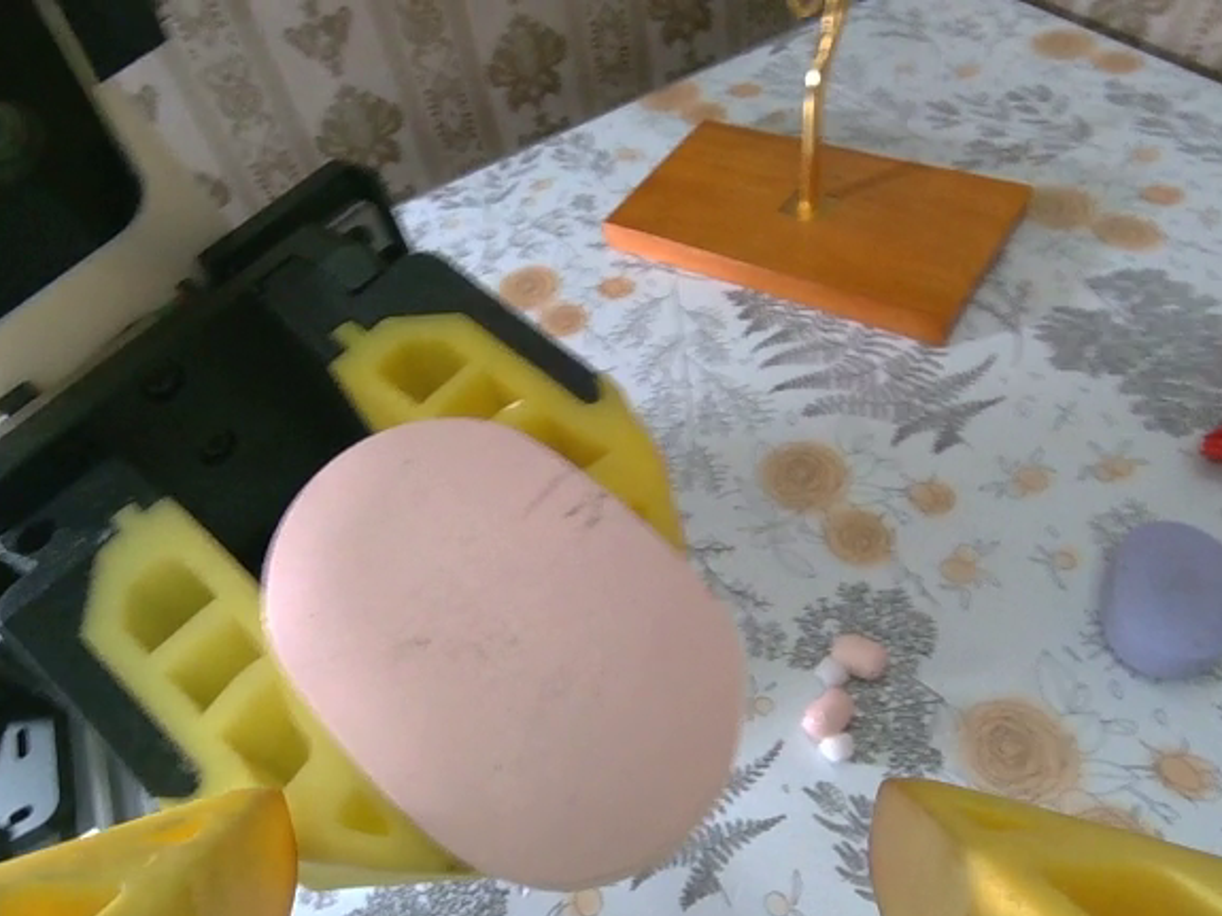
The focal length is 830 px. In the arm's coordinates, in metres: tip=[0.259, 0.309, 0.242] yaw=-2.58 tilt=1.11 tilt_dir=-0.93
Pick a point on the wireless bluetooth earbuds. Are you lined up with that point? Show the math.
Wireless bluetooth earbuds: at (838, 691)
Spot straight below the gripper: (584, 825)
Gap right in the image ≈ 0.067 m
Gap up in the image ≈ 0.110 m
Image right, in the arm's axes = (cos(yaw), sin(yaw)) = (cos(-2.58), sin(-2.58)) = (-0.846, -0.533)
Image up, in the arm's axes = (-sin(yaw), cos(yaw)) = (0.533, -0.846)
Move = gap right × image right + gap up × image up = 0.067 × (-0.846, -0.533) + 0.110 × (0.533, -0.846) = (0.002, -0.129) m
Goal = tip + move = (0.259, 0.309) + (0.002, -0.129) = (0.261, 0.180) m
Length of the move = √(0.002² + (-0.129)²) = 0.129 m
Lined up (within 0.02 m)? 0.129 ≥ 0.02, so no
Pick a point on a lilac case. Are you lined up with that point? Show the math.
Lilac case: at (1172, 600)
Spot straight below the gripper: (584, 825)
Gap right in the image ≈ 0.187 m
Gap up in the image ≈ 0.126 m
Image right, in the arm's axes = (cos(yaw), sin(yaw)) = (cos(-2.58), sin(-2.58)) = (-0.846, -0.533)
Image up, in the arm's axes = (-sin(yaw), cos(yaw)) = (0.533, -0.846)
Move = gap right × image right + gap up × image up = 0.187 × (-0.846, -0.533) + 0.126 × (0.533, -0.846) = (-0.091, -0.206) m
Goal = tip + move = (0.259, 0.309) + (-0.091, -0.206) = (0.168, 0.103) m
Length of the move = √((-0.091)² + (-0.206)²) = 0.225 m
Lined up (within 0.02 m)? 0.225 ≥ 0.02, so no
